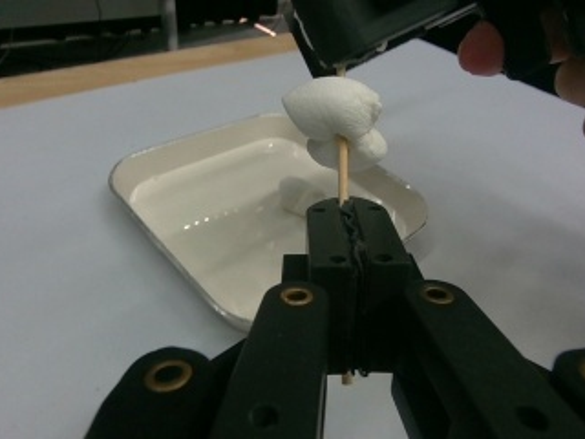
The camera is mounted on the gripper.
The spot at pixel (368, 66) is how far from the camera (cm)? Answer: 45.5 cm
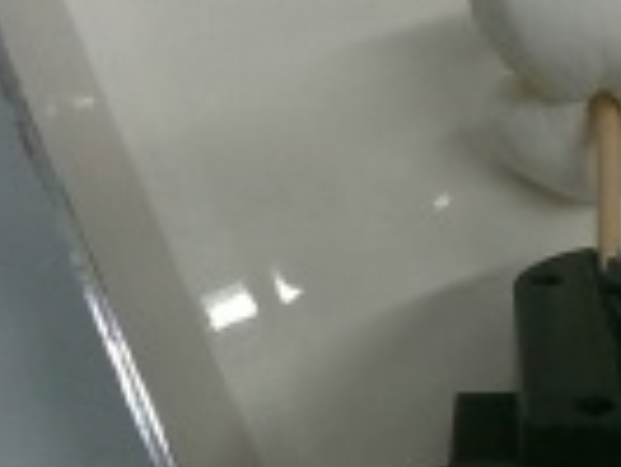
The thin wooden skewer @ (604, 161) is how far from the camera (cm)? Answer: 9.5 cm
